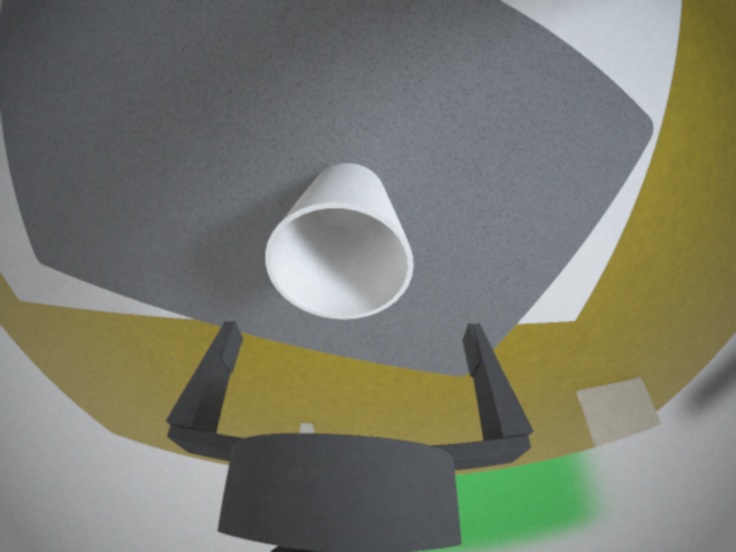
1. how far in front of the tool tip is the cup, along the approach
Report lengths in meters. Round it. Digits only.
0.11
2. how far in front of the tool tip is the spot at column 515, row 214, along the approach
Report lengths in meters. Round it. Digits only.
0.14
3. how far in front of the tool tip is the spot at column 411, row 351, along the approach
Report lengths in meters. Round it. Digits only.
0.13
4. how far in front of the tool tip is the spot at column 536, row 314, along the approach
Report lengths in meters. Round it. Digits only.
0.14
